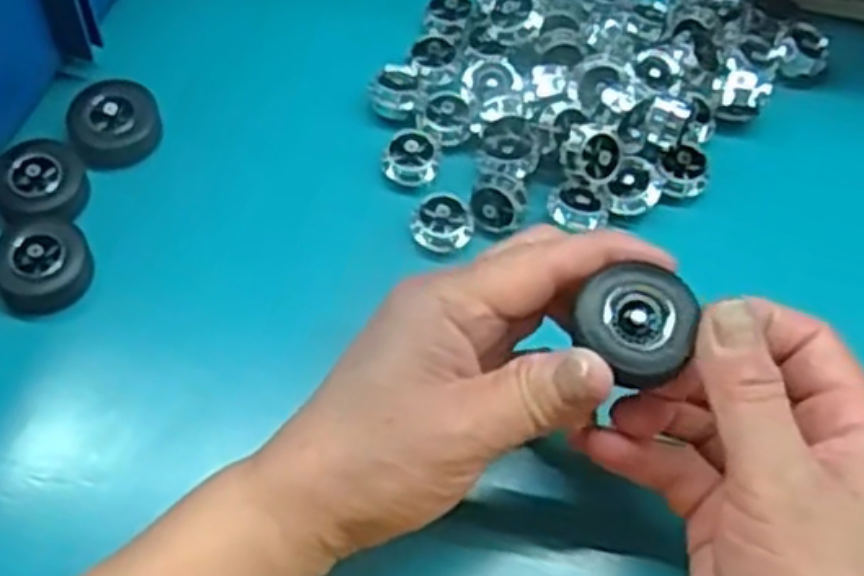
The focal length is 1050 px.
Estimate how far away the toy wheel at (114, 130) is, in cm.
45.1
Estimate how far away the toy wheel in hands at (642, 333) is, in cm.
32.1
